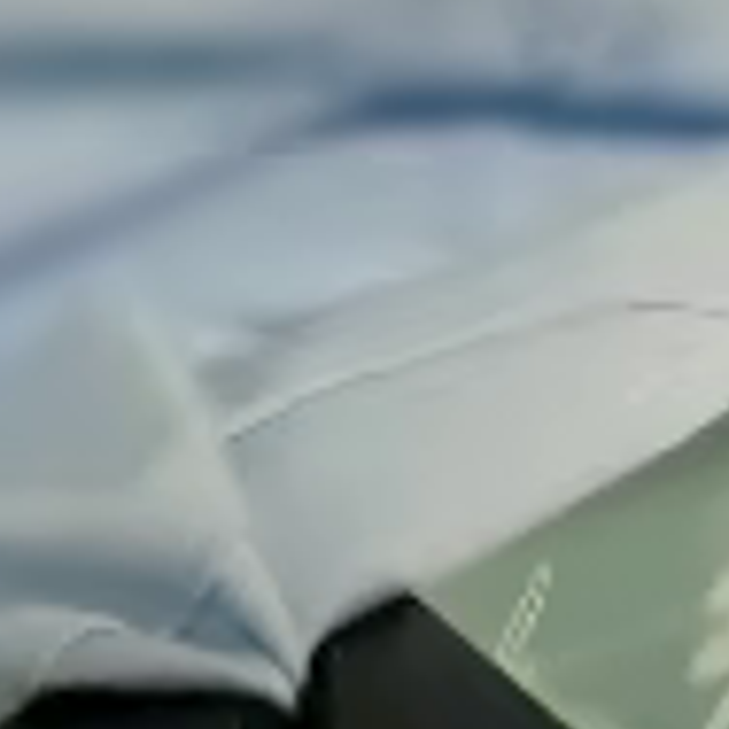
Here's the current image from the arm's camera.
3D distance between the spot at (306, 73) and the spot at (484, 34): 43mm
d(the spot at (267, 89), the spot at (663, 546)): 190mm
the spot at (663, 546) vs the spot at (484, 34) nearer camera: The spot at (484, 34)
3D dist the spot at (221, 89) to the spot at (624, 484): 167mm
